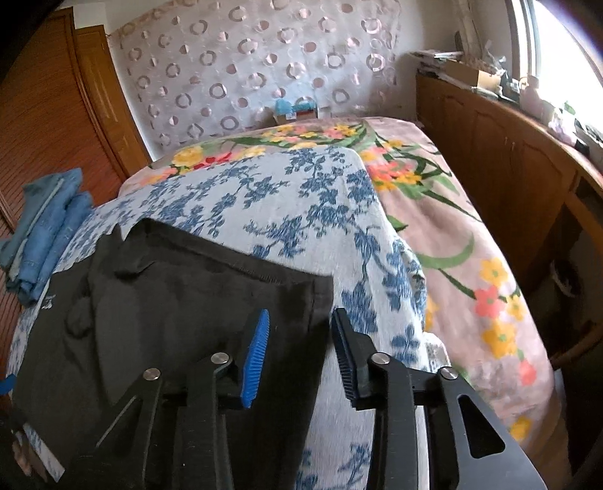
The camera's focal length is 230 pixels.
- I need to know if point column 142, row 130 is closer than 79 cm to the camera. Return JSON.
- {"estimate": false}
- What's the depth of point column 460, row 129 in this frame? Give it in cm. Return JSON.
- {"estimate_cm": 107.8}
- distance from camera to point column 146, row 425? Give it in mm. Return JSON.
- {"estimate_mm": 48}
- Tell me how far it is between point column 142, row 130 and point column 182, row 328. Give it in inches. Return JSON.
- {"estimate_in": 88.1}
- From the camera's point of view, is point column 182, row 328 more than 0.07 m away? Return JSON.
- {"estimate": true}
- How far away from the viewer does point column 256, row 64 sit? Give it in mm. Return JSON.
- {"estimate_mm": 1269}
